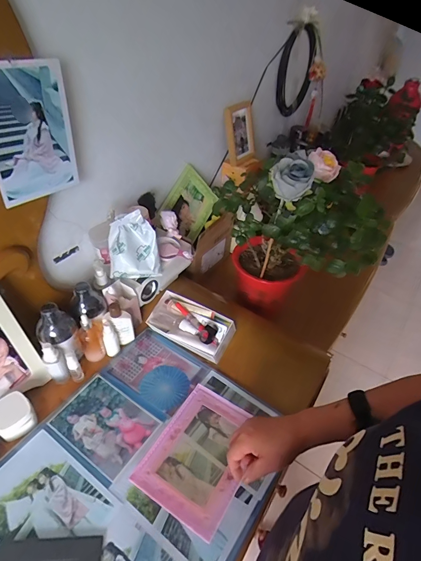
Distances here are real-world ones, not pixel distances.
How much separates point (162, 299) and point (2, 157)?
1.342ft

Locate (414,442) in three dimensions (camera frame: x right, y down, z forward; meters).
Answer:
(0.140, 0.111, 0.232)

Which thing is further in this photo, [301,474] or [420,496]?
[301,474]

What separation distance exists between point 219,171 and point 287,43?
2.003 ft

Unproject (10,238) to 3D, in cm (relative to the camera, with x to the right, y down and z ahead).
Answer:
(-53.9, -11.3, 91.3)

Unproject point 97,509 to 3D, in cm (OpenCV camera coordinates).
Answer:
(-17.9, 36.4, 53.7)

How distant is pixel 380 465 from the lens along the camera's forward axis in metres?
0.236

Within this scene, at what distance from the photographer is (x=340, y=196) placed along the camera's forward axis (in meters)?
0.634

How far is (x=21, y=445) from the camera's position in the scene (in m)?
0.623

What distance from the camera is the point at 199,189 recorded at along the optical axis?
1025 millimetres

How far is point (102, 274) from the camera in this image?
29.17 inches

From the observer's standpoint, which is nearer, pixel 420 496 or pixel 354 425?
pixel 420 496

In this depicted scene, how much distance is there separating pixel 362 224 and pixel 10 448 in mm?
767

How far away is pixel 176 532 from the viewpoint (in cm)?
52.0

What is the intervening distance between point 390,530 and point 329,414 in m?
0.264

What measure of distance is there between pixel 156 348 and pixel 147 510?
0.315 meters

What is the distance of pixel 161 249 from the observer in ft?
2.729

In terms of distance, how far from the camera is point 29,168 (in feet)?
1.913

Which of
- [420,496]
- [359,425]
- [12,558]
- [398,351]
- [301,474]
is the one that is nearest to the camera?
[420,496]

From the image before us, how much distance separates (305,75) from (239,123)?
0.650m

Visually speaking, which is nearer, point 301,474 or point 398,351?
point 301,474

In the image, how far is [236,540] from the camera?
0.521m

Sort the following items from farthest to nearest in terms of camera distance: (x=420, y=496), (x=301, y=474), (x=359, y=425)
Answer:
(x=301, y=474), (x=359, y=425), (x=420, y=496)
